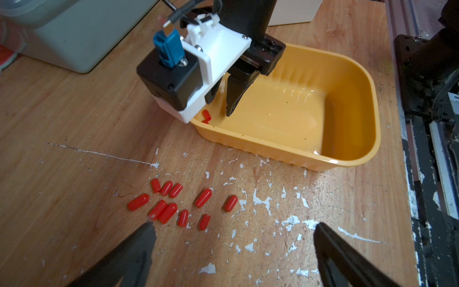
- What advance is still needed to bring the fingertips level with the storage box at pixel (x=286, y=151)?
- about 96 millimetres
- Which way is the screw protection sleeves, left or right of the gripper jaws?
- left
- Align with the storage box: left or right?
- right
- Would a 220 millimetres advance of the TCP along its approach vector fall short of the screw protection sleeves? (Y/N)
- N
